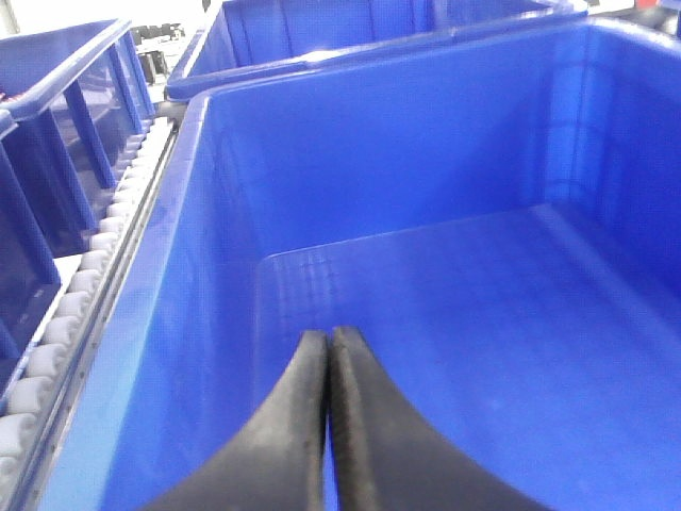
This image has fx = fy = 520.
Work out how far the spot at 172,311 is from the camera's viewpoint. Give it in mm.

220

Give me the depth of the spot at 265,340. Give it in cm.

39.4

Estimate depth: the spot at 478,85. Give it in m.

0.427

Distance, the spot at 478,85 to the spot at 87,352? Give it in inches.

15.7

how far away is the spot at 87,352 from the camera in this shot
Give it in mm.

457

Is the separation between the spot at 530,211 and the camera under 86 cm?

Yes

